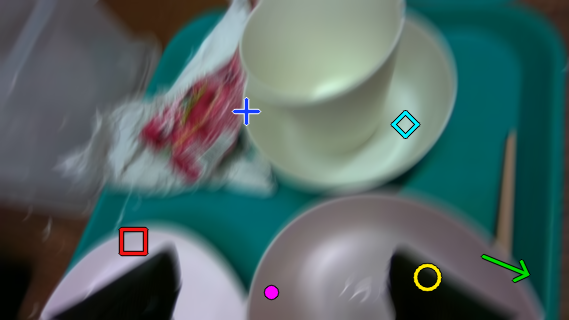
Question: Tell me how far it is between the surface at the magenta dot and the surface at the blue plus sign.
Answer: about 10.4 cm

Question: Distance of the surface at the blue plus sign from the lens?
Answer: about 17.7 cm

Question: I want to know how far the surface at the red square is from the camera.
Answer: about 21.3 cm

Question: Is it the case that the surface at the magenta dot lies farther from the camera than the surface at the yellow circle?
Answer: yes

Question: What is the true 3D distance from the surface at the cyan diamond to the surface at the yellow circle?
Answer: about 13.3 cm

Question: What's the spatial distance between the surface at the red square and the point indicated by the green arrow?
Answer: about 24.2 cm

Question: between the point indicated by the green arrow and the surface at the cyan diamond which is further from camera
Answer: the surface at the cyan diamond

